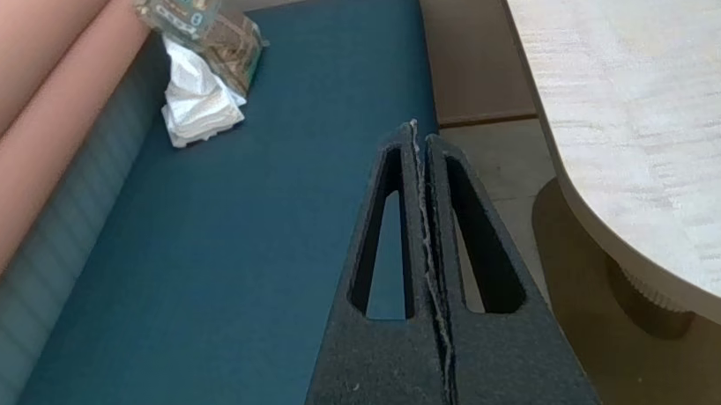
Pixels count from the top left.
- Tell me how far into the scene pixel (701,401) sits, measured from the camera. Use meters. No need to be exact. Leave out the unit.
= 0.94
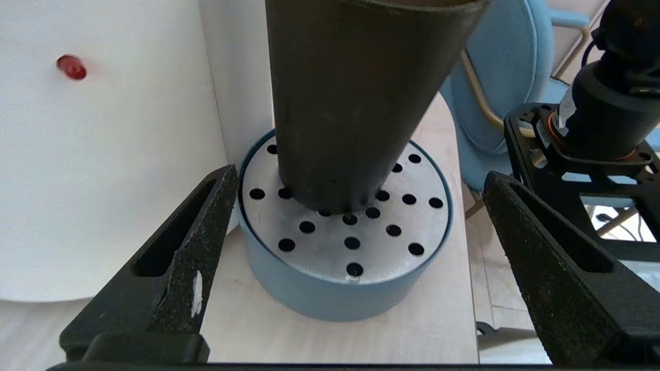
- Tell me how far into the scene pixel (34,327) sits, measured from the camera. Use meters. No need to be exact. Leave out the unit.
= 0.19
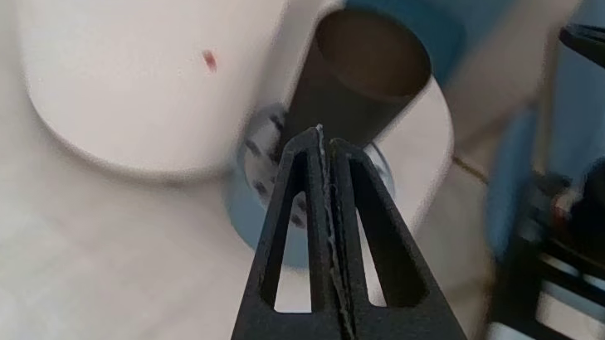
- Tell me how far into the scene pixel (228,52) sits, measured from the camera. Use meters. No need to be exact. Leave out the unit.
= 0.32
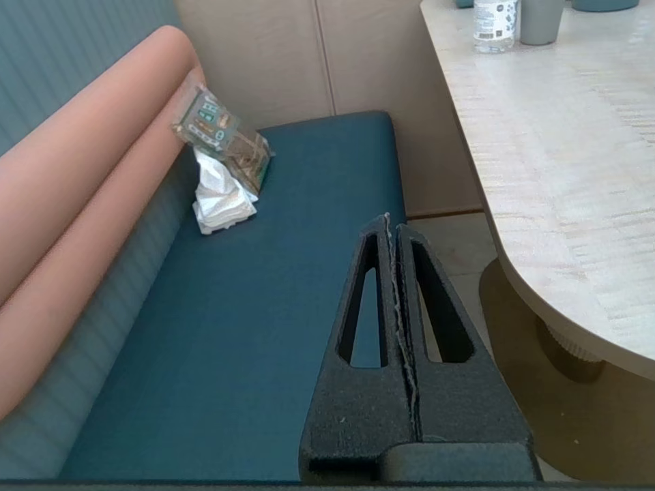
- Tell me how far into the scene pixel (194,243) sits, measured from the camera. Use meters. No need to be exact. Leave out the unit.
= 0.99
